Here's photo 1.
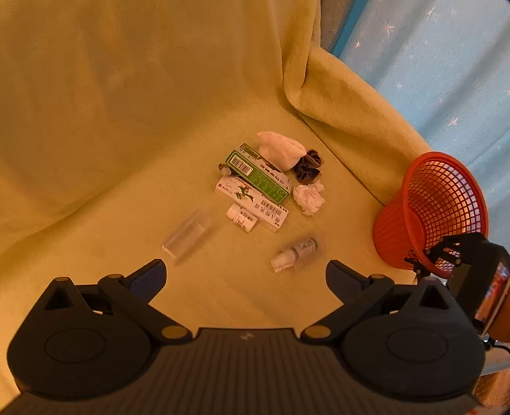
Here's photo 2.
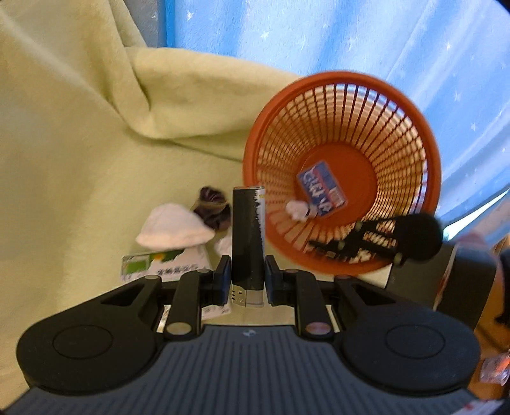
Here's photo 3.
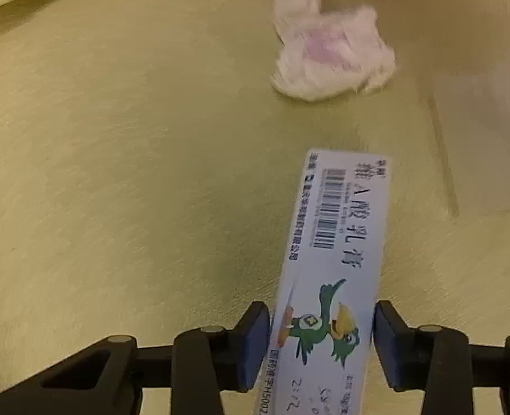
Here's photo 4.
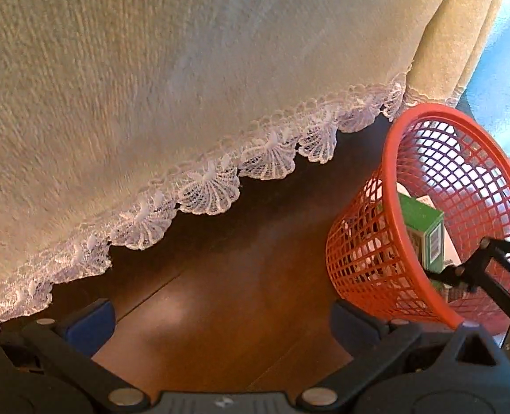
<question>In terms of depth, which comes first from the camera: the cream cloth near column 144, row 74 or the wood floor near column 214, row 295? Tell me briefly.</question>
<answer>Going with the cream cloth.</answer>
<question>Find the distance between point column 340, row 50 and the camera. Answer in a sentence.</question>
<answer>Its depth is about 190 millimetres.</answer>
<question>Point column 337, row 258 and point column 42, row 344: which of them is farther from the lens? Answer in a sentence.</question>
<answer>Point column 337, row 258 is further away.</answer>
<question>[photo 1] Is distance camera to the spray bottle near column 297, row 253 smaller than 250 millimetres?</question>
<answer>no</answer>
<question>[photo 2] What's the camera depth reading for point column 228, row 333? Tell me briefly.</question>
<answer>Around 61 millimetres.</answer>
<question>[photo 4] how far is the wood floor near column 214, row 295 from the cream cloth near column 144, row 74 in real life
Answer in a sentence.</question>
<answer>That's roughly 249 millimetres.</answer>
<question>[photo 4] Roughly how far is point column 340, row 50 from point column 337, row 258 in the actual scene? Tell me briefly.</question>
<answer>Roughly 205 millimetres.</answer>
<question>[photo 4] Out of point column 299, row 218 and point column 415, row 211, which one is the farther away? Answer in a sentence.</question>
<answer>Point column 299, row 218 is more distant.</answer>
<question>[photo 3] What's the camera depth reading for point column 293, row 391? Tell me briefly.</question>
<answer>132 millimetres from the camera.</answer>
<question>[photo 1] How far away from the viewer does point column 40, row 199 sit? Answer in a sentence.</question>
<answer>I'd say 258 millimetres.</answer>
